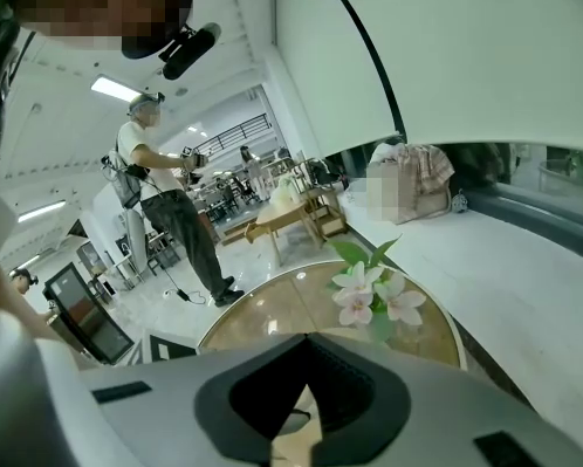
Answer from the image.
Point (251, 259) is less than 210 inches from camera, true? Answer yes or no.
yes

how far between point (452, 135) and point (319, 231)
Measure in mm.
Just about 1384 millimeters.

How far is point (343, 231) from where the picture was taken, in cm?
Close to 174.0 centimeters.

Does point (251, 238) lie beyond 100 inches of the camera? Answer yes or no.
no

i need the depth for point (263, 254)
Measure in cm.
It's roughly 211.7 centimeters from the lens.

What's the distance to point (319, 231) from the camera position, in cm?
About 174.9 centimeters.

